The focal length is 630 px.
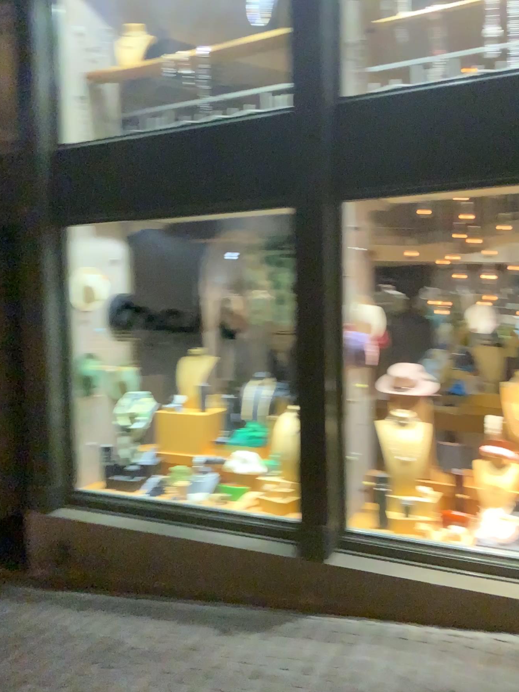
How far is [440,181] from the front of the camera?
3.06m

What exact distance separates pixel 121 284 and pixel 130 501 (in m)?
1.57

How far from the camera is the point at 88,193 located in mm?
4112

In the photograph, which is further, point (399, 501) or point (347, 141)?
point (399, 501)

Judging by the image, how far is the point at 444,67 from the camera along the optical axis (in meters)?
4.41

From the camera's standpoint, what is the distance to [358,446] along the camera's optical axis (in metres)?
3.54

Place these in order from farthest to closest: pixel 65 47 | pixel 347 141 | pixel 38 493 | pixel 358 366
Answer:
pixel 38 493 > pixel 65 47 > pixel 358 366 > pixel 347 141

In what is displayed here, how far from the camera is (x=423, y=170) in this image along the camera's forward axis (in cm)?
309

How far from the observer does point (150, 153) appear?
3861mm

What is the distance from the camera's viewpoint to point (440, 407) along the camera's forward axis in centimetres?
365

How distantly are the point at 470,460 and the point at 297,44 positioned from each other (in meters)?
2.52

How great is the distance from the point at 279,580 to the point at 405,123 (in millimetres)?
2512

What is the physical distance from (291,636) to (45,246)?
9.33ft

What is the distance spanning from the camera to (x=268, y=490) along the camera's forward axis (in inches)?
162

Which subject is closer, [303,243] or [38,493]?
[303,243]

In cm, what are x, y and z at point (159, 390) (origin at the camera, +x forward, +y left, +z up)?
(491, 78, -35)

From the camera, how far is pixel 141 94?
4.48 m

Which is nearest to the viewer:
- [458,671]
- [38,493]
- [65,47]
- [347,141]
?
[458,671]

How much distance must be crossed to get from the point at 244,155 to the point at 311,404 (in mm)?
1466

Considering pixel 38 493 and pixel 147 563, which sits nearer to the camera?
pixel 147 563

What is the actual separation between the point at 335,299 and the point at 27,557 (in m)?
2.99

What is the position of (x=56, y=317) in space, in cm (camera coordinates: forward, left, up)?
(420, 136, 19)

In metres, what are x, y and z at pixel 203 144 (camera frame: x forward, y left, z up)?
(3.68, 0.33, 1.20)
